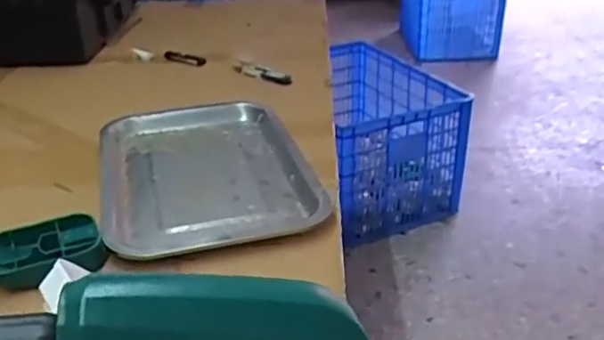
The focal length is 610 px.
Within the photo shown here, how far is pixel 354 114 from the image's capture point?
2.74 metres

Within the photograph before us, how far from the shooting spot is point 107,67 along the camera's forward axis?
101.3 centimetres

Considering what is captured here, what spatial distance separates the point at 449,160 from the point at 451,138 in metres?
0.10

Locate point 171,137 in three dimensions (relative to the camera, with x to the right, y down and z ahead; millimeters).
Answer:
(-166, -41, 783)

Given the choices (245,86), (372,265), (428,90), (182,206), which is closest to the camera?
(182,206)

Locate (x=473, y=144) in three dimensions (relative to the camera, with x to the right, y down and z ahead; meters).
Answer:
(0.705, -0.104, 2.527)

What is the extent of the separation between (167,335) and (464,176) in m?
2.03

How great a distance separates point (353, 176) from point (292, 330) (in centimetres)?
175.5

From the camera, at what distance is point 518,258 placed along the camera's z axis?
6.326 ft

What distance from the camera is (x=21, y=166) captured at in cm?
71.2

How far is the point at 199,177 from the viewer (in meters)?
0.67

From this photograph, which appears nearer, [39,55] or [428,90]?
[39,55]

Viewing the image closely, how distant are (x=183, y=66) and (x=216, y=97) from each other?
7.5 centimetres

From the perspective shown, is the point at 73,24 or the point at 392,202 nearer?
the point at 73,24

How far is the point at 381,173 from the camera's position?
2.03 m

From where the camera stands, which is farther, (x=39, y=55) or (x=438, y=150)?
(x=438, y=150)

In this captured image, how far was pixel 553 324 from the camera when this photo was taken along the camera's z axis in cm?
167.8

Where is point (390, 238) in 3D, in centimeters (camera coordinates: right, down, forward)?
(29.9, 23.3, 207.6)

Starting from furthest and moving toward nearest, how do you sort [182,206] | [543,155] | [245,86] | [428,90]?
[543,155]
[428,90]
[245,86]
[182,206]

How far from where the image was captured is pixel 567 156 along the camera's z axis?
8.905ft

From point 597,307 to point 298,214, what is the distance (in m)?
1.44

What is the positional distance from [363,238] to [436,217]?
26.6 centimetres

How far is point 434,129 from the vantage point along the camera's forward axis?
203.4 cm
